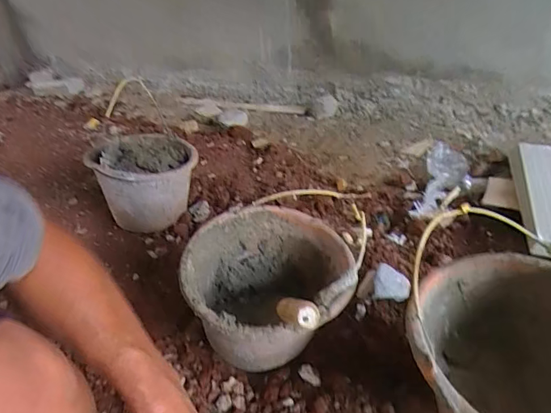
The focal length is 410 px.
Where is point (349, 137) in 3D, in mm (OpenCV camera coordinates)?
(288, -267, 1581)

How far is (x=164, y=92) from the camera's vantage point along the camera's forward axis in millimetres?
2345

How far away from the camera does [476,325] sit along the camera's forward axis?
61.8 cm

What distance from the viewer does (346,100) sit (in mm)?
1836

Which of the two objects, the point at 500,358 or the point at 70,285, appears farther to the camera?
the point at 500,358

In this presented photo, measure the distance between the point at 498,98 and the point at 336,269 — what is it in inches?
46.03

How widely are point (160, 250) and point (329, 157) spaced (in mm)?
753

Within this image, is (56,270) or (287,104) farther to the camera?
(287,104)

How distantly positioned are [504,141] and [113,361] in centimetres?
131.5

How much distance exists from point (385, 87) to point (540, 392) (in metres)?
1.441

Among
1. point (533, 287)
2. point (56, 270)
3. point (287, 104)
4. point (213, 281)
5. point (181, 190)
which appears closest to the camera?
point (56, 270)

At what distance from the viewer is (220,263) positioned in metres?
0.760

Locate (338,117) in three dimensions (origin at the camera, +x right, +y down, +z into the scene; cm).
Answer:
(28.2, -39.8, 182.7)

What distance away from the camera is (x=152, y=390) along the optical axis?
12.95 inches

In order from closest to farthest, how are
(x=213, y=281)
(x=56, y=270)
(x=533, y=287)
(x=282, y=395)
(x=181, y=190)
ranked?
(x=56, y=270)
(x=533, y=287)
(x=282, y=395)
(x=213, y=281)
(x=181, y=190)

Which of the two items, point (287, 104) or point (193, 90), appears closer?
point (287, 104)

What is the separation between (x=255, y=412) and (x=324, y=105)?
1.507 m

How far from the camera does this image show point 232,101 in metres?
2.148

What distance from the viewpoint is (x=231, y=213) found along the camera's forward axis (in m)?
0.720

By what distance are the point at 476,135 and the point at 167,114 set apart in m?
1.413

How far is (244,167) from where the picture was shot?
4.556 feet

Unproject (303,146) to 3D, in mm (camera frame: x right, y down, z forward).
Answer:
(111, -239, 1630)

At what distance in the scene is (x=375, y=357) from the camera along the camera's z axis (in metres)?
0.721
